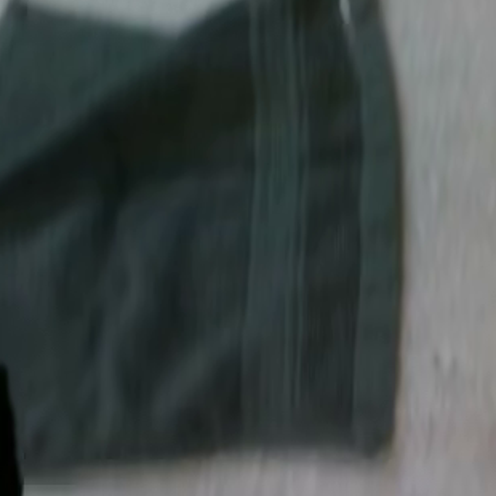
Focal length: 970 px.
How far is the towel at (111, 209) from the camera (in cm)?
47.2
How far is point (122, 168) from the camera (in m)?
0.459
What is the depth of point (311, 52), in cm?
45.3
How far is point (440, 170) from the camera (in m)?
0.418
